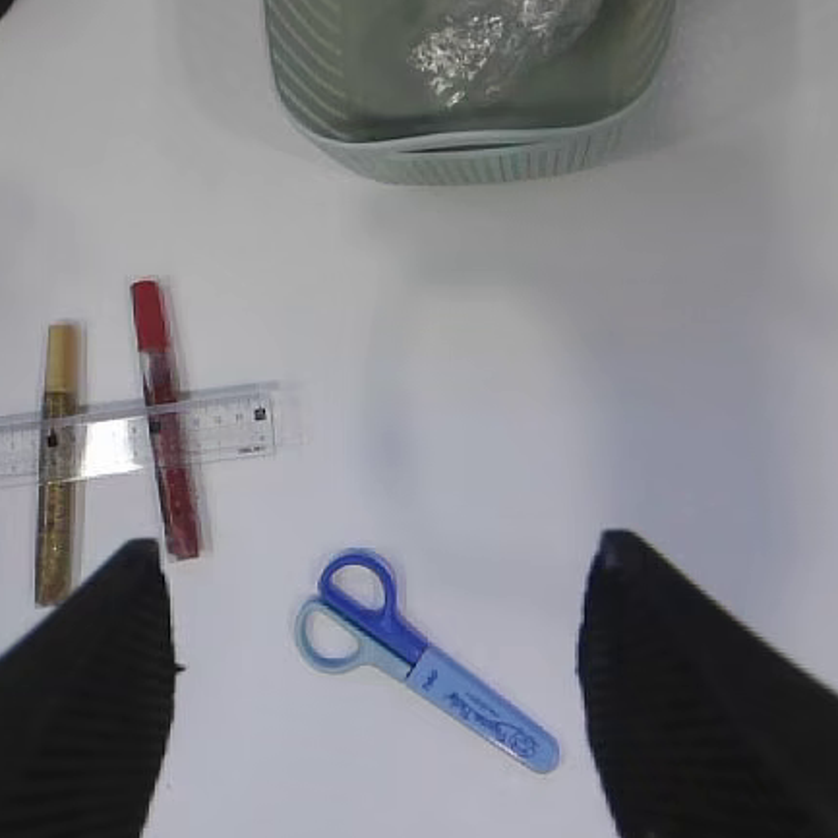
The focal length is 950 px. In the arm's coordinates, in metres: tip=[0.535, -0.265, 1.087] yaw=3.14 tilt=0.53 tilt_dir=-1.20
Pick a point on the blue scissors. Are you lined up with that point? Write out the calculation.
Blue scissors: pixel (395, 649)
Where the gripper would land: (500, 464)
Error right in the picture: about -0.045 m
Error up in the picture: about -0.078 m
Picture right, in the arm's axes = (cos(yaw), sin(yaw)) = (cos(3.14), sin(3.14)) = (-1.000, 0.002)
Picture up, in the arm's axes = (-sin(yaw), cos(yaw)) = (-0.002, -1.000)
Move = error right * picture right + error up * picture up = -0.045 * (-1.000, 0.002) + (-0.078) * (-0.002, -1.000) = (0.045, 0.078) m
Target = tip + move = (0.535, -0.265) + (0.045, 0.078) = (0.580, -0.187) m
Length of the move = sqrt(0.045^2 + 0.078^2) = 0.090 m
Lined up (within 0.02 m)? 0.090 >= 0.02, so no
